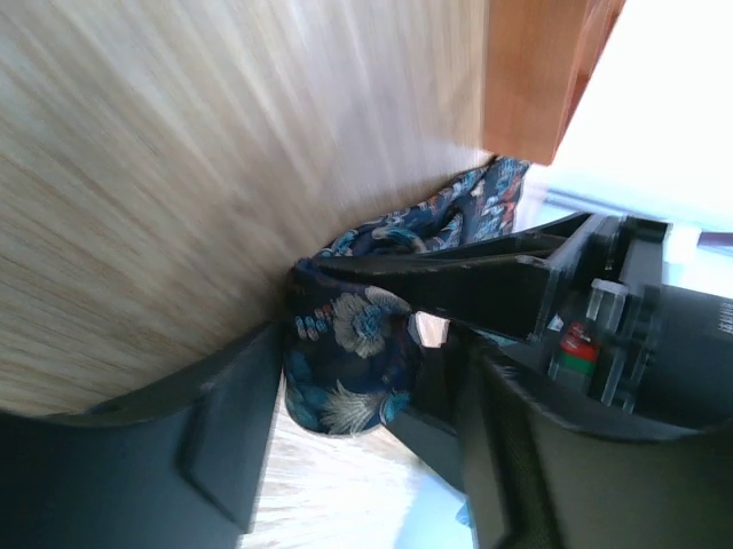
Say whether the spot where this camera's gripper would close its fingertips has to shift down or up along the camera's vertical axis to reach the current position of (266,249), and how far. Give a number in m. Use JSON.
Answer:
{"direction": "up", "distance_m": 0.025}

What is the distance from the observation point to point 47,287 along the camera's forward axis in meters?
0.079

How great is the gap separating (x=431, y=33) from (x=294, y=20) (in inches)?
3.48

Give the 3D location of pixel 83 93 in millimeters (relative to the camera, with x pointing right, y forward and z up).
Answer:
(-47, 73, 30)

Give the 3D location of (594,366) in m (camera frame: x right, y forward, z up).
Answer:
(0.056, 0.110, -0.023)

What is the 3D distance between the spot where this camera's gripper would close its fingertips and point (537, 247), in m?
0.072

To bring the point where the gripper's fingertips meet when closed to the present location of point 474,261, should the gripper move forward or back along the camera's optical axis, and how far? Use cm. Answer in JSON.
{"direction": "back", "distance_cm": 2.7}

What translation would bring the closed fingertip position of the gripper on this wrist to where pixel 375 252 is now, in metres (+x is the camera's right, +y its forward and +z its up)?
(0.006, 0.031, 0.027)

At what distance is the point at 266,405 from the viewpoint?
0.128m

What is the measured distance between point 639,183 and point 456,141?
63.1 centimetres

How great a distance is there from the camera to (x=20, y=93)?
66 millimetres

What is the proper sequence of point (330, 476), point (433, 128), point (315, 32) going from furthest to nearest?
1. point (330, 476)
2. point (433, 128)
3. point (315, 32)

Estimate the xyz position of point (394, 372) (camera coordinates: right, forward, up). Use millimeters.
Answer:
(8, 131, -29)

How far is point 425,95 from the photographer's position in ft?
0.642

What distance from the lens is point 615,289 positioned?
0.110 meters

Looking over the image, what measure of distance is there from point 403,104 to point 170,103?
11.1 cm

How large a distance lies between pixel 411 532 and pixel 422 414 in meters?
0.609

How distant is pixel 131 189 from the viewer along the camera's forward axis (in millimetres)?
87

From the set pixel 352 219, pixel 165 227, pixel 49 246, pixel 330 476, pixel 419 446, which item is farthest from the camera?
pixel 330 476

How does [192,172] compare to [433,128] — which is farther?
[433,128]

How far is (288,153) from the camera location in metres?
0.126

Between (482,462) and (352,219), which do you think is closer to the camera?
(482,462)

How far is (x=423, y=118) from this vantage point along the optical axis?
202mm

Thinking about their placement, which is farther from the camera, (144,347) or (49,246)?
(144,347)

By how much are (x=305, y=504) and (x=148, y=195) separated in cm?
20.4

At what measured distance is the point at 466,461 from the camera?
0.382 ft
